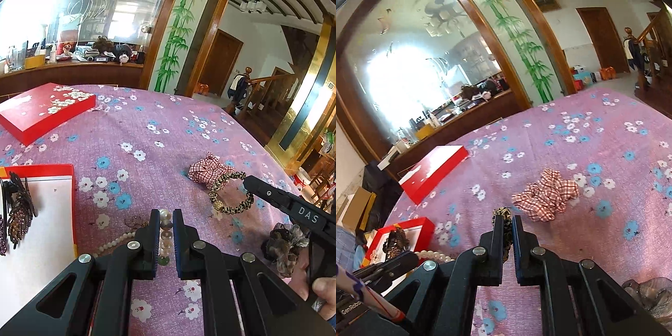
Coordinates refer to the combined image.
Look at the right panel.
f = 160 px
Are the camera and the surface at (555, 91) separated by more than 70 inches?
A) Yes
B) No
B) No
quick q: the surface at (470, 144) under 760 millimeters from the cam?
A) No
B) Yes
B) Yes
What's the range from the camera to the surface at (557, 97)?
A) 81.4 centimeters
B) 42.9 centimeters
A) 81.4 centimeters
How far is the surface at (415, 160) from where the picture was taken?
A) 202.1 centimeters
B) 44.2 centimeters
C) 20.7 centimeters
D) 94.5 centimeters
D) 94.5 centimeters
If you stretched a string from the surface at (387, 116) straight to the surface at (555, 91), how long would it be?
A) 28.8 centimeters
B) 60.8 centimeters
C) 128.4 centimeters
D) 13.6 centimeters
C) 128.4 centimeters
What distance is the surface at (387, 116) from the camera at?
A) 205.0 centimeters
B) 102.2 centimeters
B) 102.2 centimeters
